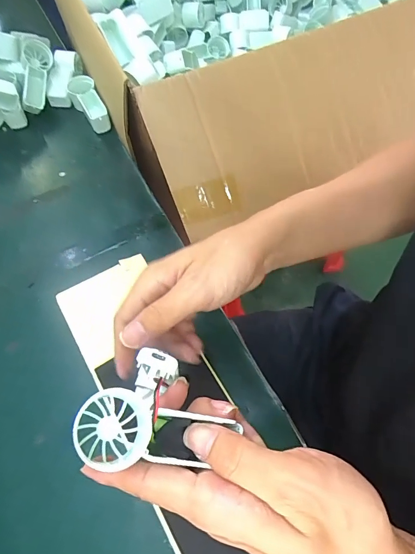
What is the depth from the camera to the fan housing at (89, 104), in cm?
53.2
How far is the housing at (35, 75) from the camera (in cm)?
53.8
